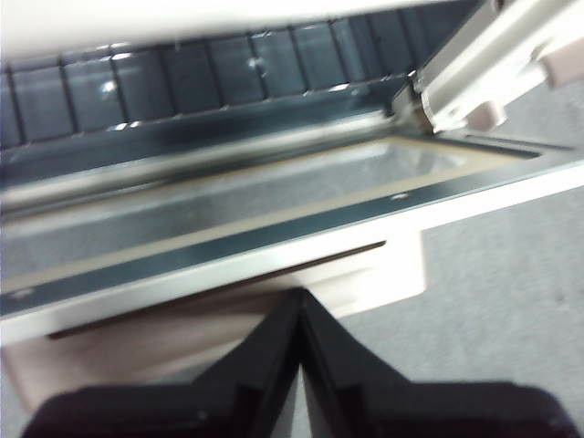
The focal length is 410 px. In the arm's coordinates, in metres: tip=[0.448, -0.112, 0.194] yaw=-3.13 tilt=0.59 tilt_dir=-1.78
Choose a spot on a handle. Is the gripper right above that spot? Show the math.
Handle: at (229, 329)
Spot straight below the gripper: (264, 313)
Offset right in the picture ≈ -0.022 m
Offset up in the picture ≈ -0.004 m
Picture right, in the arm's axes = (cos(yaw), sin(yaw)) = (cos(-3.13), sin(-3.13)) = (-1.000, -0.012)
Picture up, in the arm's axes = (-sin(yaw), cos(yaw)) = (0.012, -1.000)
Move = offset right · picture right + offset up · picture up = -0.022 · (-1.000, -0.012) + (-0.004) · (0.012, -1.000) = (0.022, 0.004) m
New position = tip + move = (0.448, -0.112) + (0.022, 0.004) = (0.470, -0.108) m
Length of the move = √(0.022² + 0.004²) = 0.022 m
Lined up (within 0.02 m)? 0.022 ≥ 0.02, so no
